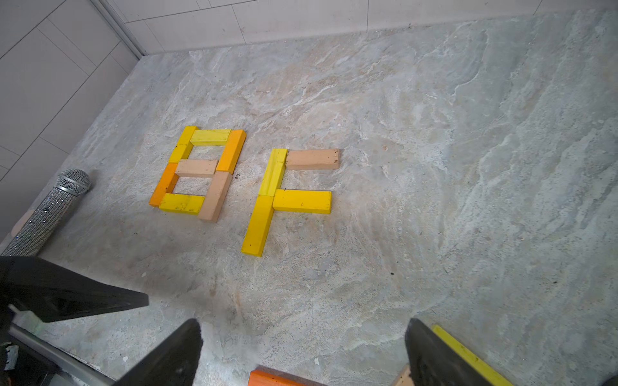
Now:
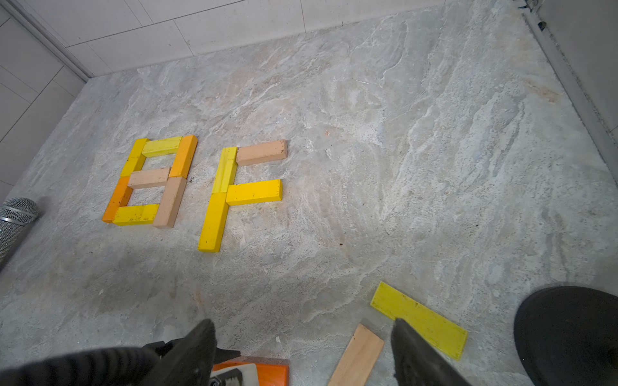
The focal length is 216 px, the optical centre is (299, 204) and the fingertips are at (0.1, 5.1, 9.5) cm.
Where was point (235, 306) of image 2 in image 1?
[274, 317]
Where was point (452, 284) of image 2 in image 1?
[519, 344]
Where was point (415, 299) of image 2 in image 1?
[473, 352]
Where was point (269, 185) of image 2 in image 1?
[319, 196]
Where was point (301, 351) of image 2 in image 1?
[340, 379]
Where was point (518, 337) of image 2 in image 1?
out of view
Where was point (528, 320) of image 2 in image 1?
out of view
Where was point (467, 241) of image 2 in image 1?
[542, 298]
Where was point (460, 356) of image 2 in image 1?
out of view
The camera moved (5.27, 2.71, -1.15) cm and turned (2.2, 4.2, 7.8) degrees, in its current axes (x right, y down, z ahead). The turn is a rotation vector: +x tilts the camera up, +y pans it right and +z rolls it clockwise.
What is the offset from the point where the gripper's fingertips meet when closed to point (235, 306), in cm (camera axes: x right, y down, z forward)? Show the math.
In image 1: (274, 317)
Lens distortion: small
With the camera's turn undone = (274, 317) rotated by (-2.2, -4.2, -7.8) degrees = (274, 332)
Disparity in x = 274 - 235 = 39 px
Pixels from centre = 274 - 299 = -25 px
Depth = (focal length * move right - pixels from centre * move ahead) / disparity = (216 * 5.27 - (-25) * (-1.15)) / 39 = (1138.32 - 28.75) / 39 = 1109.57 / 39 = 28.5 cm
Right of the camera ≈ -8.5 cm
Down from the camera ≈ 12.5 cm
Offset = (right, down, depth) - fingertips = (-8.5, 12.5, 28.5) - (0.1, 5.1, 9.5) = (-8.6, 7.4, 19.0) cm
Between the fingers? no
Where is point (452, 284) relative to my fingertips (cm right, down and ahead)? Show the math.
In image 1: (519, 344)
Lens distortion: small
With the camera's turn undone = (519, 344) rotated by (-2.2, -4.2, -7.8) degrees = (509, 317)
Disparity in x = 509 - 452 = 57 px
Pixels from centre = 509 - 299 = 210 px
Depth = (focal length * move right - pixels from centre * move ahead) / disparity = (216 * 5.27 - 210 * (-1.15)) / 57 = (1138.32 - (-241.5)) / 57 = 1379.82 / 57 = 24.2 cm
Right of the camera ≈ 17.2 cm
Down from the camera ≈ 8.3 cm
Offset = (right, down, depth) - fingertips = (17.2, 8.3, 24.2) - (0.1, 5.1, 9.5) = (17.1, 3.2, 14.7) cm
Between the fingers? no
